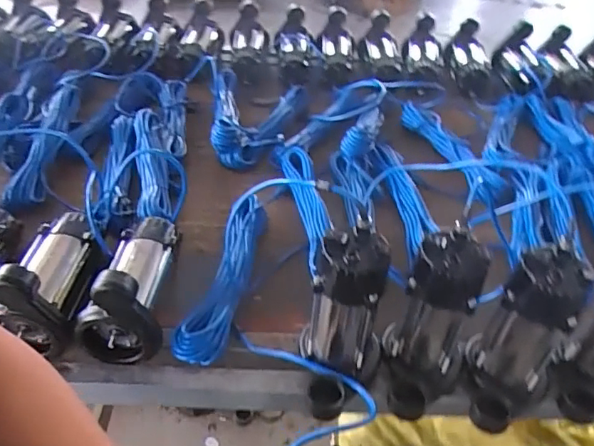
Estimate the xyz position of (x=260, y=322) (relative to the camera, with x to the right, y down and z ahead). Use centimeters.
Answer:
(-6.0, 16.1, 83.1)

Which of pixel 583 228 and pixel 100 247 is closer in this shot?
pixel 100 247

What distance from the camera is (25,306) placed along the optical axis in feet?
2.233

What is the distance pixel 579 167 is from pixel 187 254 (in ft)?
2.795

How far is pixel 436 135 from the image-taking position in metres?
1.197

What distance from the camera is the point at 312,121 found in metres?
1.209

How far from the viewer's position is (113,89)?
1270 millimetres

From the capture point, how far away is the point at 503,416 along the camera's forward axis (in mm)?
672

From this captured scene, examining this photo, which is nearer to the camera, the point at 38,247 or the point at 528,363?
the point at 528,363

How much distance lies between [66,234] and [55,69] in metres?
0.698

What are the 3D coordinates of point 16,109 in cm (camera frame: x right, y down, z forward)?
(-61.5, -24.9, 111.9)

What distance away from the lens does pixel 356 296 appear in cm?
63.1

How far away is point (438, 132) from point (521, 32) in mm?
452

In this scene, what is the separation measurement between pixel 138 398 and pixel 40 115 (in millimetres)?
722

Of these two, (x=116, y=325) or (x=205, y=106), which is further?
(x=205, y=106)

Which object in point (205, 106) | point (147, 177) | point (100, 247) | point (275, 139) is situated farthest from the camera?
point (205, 106)

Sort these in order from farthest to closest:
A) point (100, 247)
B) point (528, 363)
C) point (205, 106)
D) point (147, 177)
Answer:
1. point (205, 106)
2. point (147, 177)
3. point (100, 247)
4. point (528, 363)

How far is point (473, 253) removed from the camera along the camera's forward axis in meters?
0.624

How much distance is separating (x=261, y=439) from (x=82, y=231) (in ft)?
3.022

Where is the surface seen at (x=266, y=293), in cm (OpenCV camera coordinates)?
(-5.2, 11.9, 86.4)

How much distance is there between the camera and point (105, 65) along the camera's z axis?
1.252 meters

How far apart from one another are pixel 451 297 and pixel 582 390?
29.3 cm

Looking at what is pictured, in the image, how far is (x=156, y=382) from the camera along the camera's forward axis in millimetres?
726
